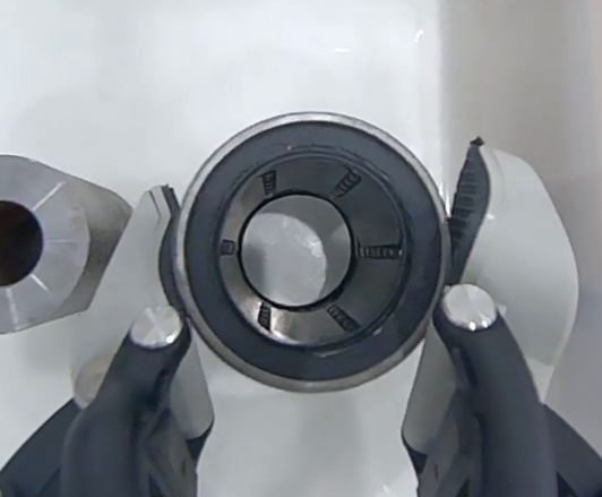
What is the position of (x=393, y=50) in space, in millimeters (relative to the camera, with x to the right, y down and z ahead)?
(29, -64, 170)

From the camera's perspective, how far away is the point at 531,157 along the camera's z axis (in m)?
0.127

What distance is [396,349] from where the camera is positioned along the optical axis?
9.6cm

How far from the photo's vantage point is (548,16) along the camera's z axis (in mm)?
115

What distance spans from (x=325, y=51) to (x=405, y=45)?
2.7 cm

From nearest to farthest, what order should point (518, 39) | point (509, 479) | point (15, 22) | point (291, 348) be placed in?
point (509, 479)
point (291, 348)
point (518, 39)
point (15, 22)

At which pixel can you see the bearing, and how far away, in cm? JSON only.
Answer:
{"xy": [312, 337], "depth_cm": 10.0}

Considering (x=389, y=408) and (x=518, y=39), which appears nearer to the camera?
(x=518, y=39)

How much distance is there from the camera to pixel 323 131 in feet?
0.325

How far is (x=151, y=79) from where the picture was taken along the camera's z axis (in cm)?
16.8

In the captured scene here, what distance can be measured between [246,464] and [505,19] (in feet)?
0.487

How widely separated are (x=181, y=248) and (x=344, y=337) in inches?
1.32

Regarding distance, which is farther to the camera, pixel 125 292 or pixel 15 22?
pixel 15 22

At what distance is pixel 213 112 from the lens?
0.554ft

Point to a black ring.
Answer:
(208, 276)

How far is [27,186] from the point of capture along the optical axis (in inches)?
4.62

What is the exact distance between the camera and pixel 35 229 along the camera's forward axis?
0.414ft

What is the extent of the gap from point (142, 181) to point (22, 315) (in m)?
0.061

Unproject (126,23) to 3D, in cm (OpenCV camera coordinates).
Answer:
(-5.6, -7.1, 16.8)
